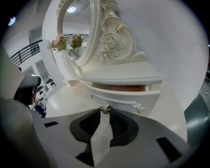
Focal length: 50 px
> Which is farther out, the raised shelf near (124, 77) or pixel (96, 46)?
pixel (96, 46)
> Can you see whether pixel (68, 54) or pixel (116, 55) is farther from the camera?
pixel (68, 54)
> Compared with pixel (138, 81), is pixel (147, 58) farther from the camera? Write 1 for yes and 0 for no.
1
